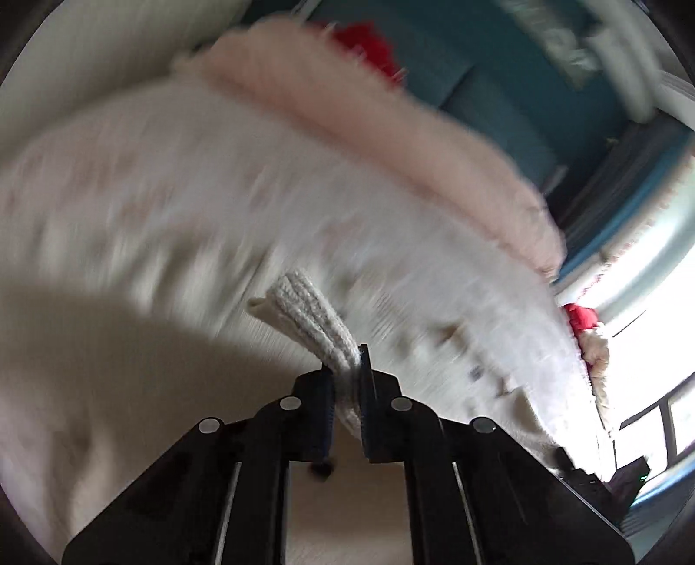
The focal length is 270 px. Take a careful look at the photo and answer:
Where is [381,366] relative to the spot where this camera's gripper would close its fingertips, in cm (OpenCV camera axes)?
(3.7, 5.0, 13.1)

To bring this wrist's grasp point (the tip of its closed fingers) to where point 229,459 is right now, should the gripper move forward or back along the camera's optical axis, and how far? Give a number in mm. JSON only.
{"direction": "back", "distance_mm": 70}

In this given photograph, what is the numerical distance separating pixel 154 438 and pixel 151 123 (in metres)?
0.419

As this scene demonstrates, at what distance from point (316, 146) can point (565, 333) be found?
49.12 inches

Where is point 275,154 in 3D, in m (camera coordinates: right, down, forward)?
(-0.117, -0.214, 0.399)

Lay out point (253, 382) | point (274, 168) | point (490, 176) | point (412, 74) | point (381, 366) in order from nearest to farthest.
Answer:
point (253, 382), point (381, 366), point (274, 168), point (490, 176), point (412, 74)

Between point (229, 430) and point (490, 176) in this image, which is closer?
point (229, 430)

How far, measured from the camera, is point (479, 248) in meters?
0.698

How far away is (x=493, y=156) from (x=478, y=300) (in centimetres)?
86.5

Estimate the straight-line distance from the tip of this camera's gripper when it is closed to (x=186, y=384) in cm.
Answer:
12.0

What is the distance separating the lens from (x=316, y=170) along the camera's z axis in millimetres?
439

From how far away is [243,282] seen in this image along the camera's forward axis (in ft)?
0.763

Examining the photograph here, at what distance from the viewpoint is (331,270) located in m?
0.307

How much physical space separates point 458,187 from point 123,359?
0.822 meters

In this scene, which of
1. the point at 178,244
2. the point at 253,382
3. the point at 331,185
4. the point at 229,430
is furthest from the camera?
the point at 331,185

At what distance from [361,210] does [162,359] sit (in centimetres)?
36.7

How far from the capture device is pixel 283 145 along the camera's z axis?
43.3cm

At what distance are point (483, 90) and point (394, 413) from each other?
5.533ft

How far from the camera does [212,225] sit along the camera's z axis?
0.247 metres

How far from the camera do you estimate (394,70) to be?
2.601 feet

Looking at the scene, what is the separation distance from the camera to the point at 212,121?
1.176 feet

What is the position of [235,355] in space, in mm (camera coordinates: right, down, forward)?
(-86, 55, 190)

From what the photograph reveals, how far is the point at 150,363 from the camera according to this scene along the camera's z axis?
0.146m

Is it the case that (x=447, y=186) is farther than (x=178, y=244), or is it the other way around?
(x=447, y=186)

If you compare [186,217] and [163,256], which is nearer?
[163,256]

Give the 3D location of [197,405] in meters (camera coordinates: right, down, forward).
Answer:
(-0.103, 0.084, 0.150)

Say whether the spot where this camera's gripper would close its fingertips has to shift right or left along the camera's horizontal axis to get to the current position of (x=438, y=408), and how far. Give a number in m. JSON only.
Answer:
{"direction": "right", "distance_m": 0.105}
